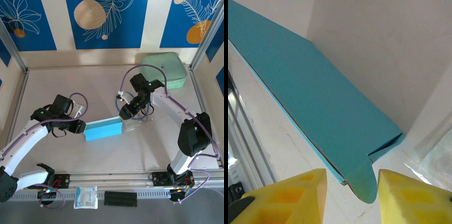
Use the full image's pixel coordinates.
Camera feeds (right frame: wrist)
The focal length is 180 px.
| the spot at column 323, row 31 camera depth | 28 centimetres |
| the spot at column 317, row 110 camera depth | 14 centimetres |
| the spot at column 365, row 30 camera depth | 24 centimetres |
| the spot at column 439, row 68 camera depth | 20 centimetres |
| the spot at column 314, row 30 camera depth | 28 centimetres |
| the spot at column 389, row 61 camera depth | 23 centimetres |
